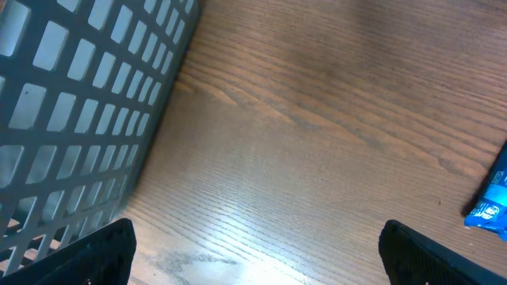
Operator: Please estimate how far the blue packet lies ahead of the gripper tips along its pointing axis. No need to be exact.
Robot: 13 cm forward.
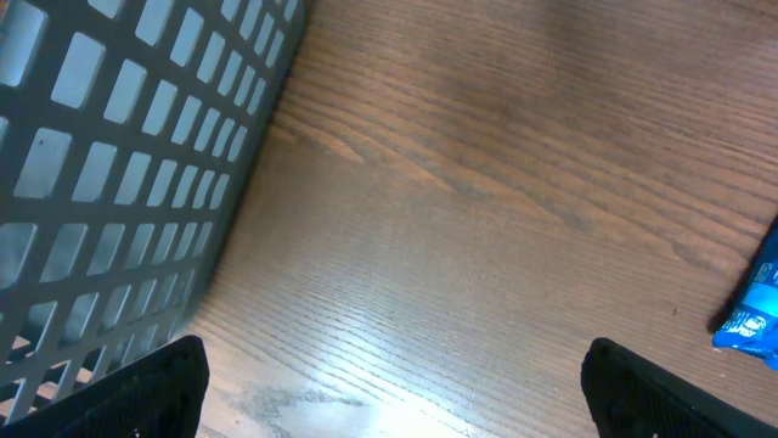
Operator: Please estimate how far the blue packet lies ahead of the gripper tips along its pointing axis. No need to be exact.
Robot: 13 cm forward.
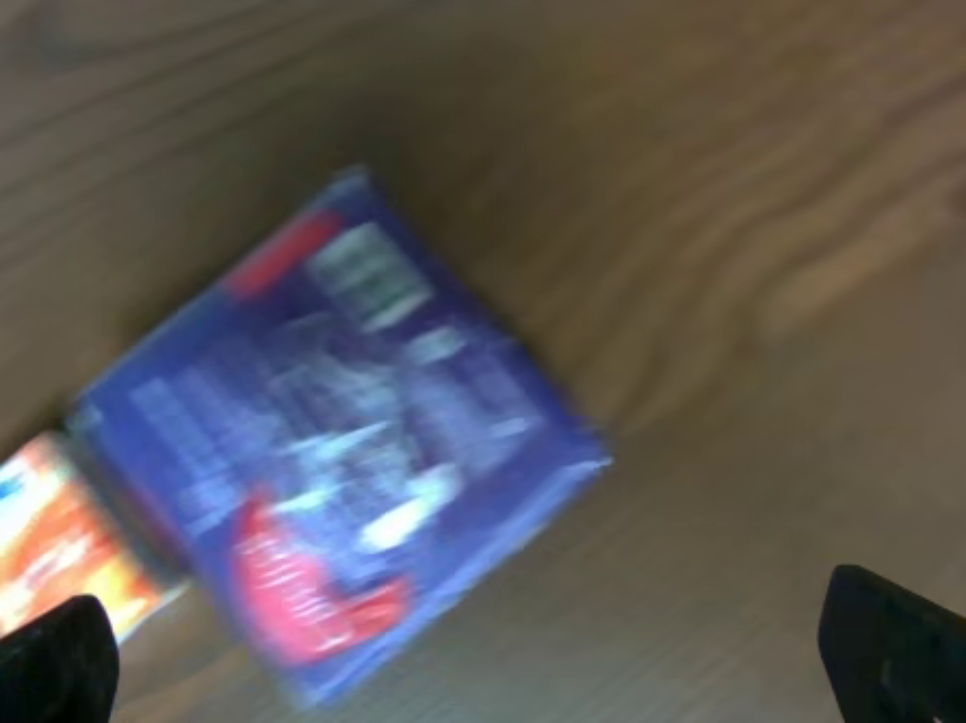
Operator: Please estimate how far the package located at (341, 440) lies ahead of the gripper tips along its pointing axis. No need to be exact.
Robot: 11 cm forward.
